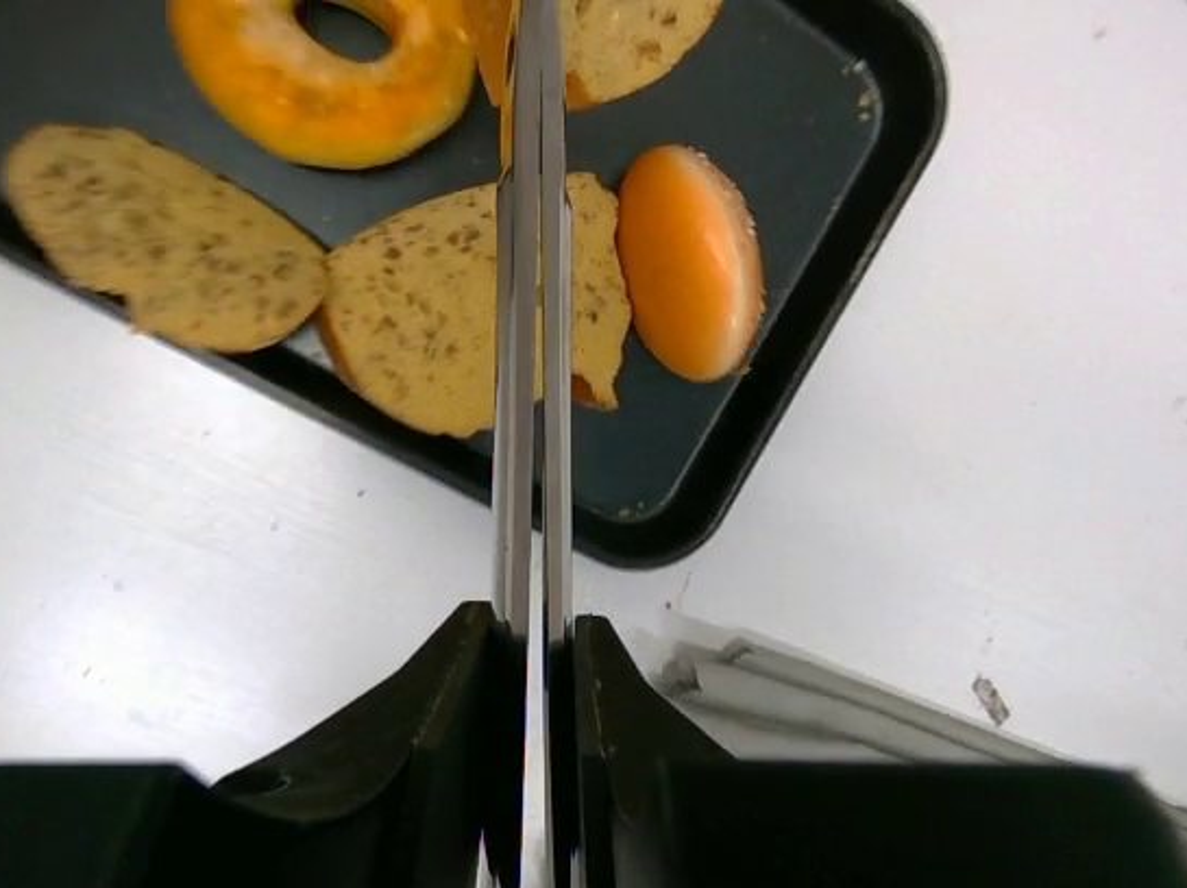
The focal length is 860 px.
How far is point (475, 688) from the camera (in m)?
0.113
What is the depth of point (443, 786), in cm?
8.5
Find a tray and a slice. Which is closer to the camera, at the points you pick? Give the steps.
Tray: pixel (811, 99), depth ≈ 34.0 cm
Slice: pixel (142, 227), depth ≈ 28.1 cm
Compare the depths: 28.1 < 34.0
Closer to the camera: slice
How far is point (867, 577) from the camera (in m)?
0.394
